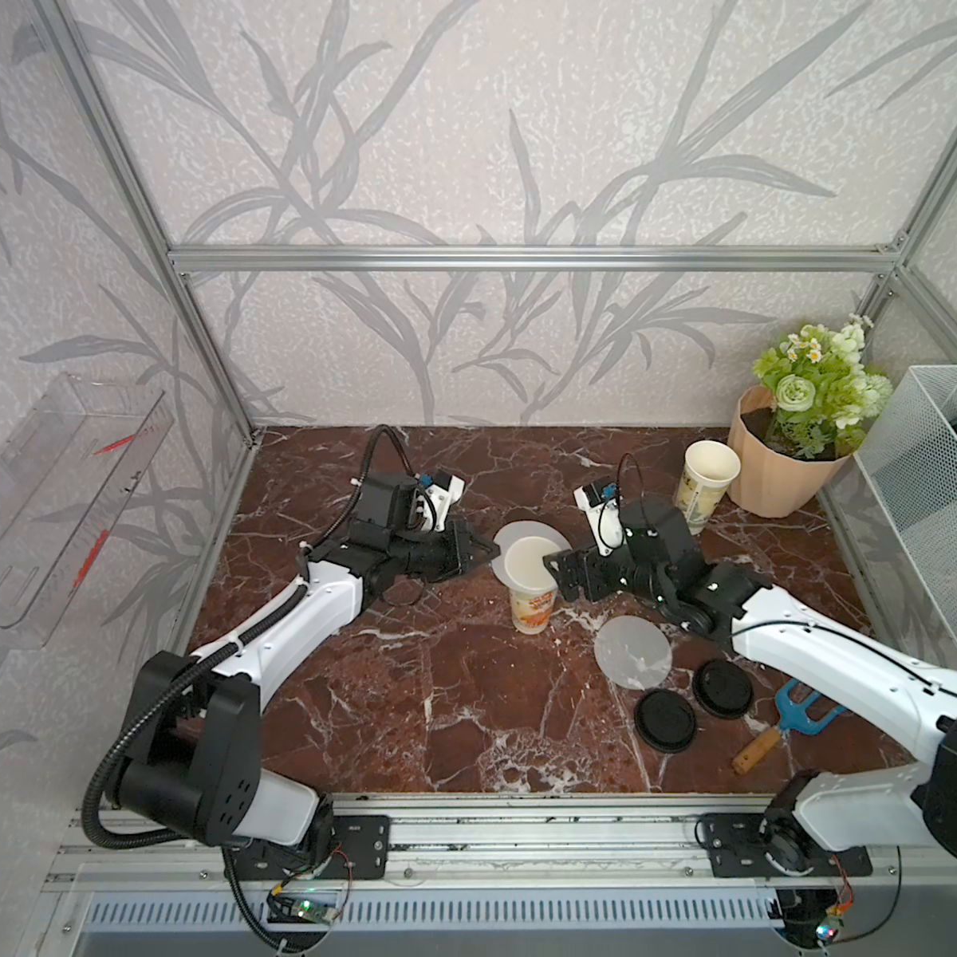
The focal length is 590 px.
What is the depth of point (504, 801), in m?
0.807
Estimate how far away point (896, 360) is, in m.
1.003
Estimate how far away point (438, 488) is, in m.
0.790
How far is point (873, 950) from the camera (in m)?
0.689
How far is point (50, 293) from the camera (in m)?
0.745
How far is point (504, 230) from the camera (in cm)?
95.4
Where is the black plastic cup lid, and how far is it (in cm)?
(666, 723), 83.5 cm
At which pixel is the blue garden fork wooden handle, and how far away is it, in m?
(793, 718), 0.849 m
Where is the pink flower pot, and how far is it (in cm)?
(765, 479), 99.3 cm
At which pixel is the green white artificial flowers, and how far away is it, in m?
(825, 393), 0.879 m
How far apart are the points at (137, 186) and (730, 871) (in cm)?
123.5
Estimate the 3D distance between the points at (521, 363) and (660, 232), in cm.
34.6
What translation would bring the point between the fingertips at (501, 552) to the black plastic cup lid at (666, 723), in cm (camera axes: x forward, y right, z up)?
0.9, 23.5, -24.5
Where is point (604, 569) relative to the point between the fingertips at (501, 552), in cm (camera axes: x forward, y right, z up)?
-10.9, 12.7, -0.7
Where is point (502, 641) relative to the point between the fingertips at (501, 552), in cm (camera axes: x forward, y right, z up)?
11.1, 0.1, -15.6
